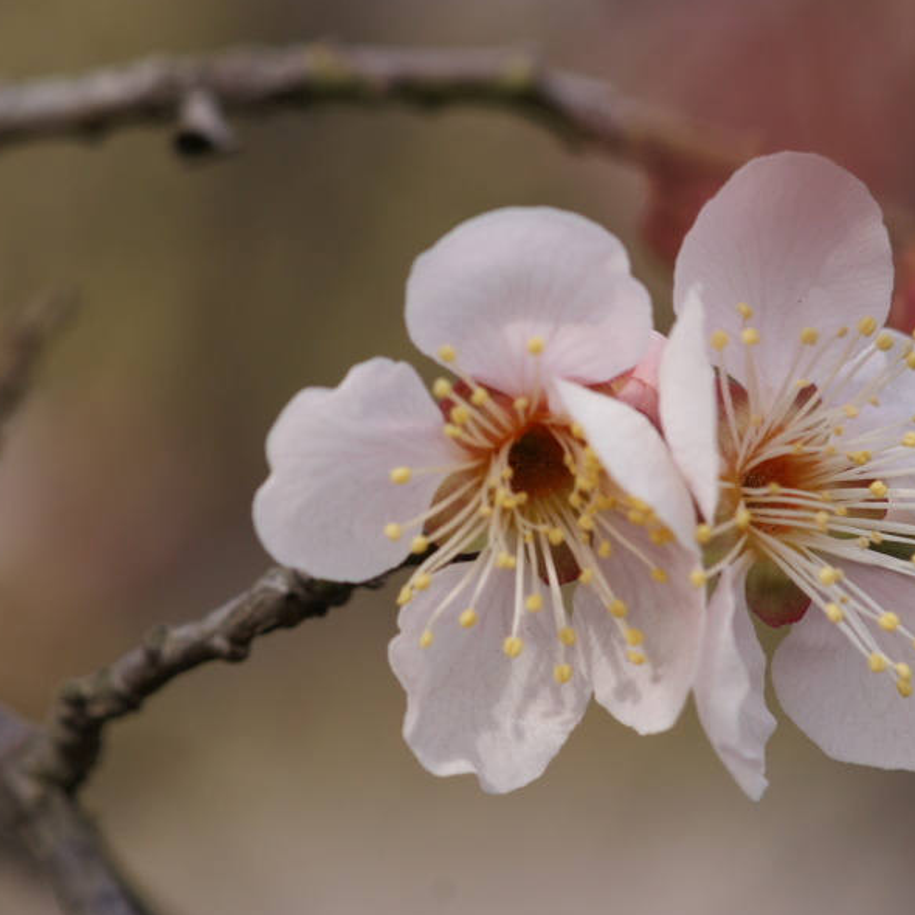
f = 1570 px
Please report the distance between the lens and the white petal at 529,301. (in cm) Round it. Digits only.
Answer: 6
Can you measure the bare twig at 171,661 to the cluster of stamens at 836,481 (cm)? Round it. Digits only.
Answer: 3
